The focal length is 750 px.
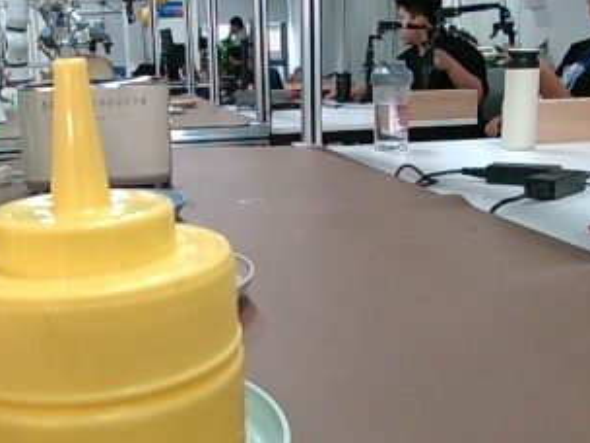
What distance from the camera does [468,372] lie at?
0.506 meters

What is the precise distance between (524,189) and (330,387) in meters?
0.730

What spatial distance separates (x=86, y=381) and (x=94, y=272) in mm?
19

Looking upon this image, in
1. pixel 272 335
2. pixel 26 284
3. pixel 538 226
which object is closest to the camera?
pixel 26 284

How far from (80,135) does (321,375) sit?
14.75 inches

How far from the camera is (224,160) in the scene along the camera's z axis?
1582 millimetres

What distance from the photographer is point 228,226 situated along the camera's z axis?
935 millimetres

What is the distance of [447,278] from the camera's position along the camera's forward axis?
2.335ft

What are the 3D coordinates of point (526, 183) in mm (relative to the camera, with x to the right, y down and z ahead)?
(330, -55, 1127)

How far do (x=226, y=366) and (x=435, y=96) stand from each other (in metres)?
2.597

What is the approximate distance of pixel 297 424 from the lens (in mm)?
430

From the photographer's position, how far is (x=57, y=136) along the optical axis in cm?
14.5

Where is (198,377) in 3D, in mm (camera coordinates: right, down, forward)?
(-18, 29, 140)

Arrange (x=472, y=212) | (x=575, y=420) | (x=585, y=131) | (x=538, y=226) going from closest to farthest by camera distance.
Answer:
(x=575, y=420) → (x=538, y=226) → (x=472, y=212) → (x=585, y=131)

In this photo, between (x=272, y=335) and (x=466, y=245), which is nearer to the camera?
(x=272, y=335)

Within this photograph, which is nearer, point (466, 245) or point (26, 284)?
point (26, 284)

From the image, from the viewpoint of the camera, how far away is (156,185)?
1241 millimetres

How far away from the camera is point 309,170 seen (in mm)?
1398

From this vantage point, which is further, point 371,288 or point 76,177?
point 371,288

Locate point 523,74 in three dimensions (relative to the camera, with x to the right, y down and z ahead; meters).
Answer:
(0.483, -0.315, 1.674)

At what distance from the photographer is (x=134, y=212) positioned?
5.56 inches

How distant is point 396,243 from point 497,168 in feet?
1.552

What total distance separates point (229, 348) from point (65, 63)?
0.065 m
